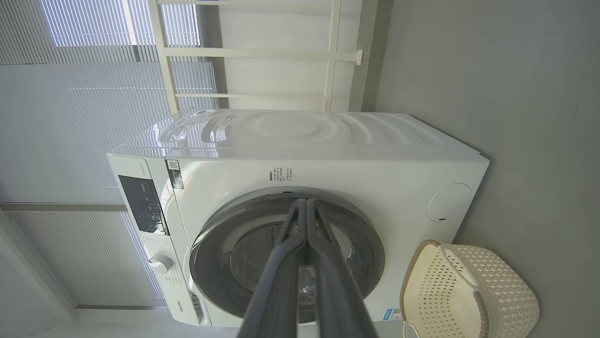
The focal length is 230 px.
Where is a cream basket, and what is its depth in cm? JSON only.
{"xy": [478, 294], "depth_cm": 36.1}
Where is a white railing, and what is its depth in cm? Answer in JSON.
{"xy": [330, 55], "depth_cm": 102.5}
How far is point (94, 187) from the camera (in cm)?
137.7
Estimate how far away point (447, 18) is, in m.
0.616
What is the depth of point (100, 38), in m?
1.038
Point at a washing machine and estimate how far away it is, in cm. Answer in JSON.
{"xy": [215, 170], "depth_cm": 44.0}
